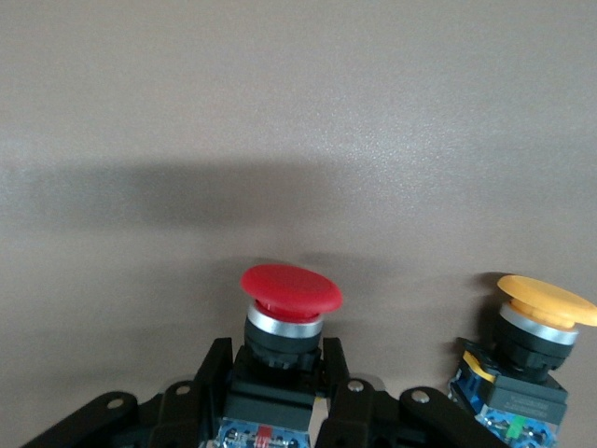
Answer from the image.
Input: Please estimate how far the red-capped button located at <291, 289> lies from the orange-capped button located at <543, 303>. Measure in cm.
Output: About 10.1 cm
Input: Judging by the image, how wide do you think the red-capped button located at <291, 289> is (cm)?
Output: About 3.7 cm
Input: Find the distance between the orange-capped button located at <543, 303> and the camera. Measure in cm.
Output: About 14.2 cm
